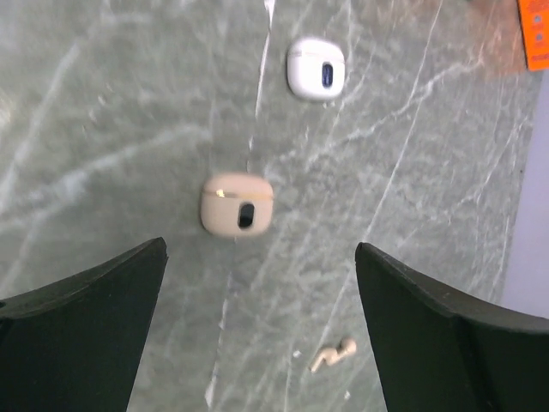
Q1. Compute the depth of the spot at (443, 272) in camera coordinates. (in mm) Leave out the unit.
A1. 467

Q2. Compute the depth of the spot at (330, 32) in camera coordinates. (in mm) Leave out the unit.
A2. 289

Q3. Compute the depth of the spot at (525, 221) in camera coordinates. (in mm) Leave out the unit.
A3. 641

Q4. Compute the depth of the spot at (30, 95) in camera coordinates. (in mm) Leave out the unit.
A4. 172

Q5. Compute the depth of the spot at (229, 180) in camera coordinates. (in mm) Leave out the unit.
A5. 224

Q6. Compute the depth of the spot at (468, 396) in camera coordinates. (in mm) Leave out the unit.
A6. 67

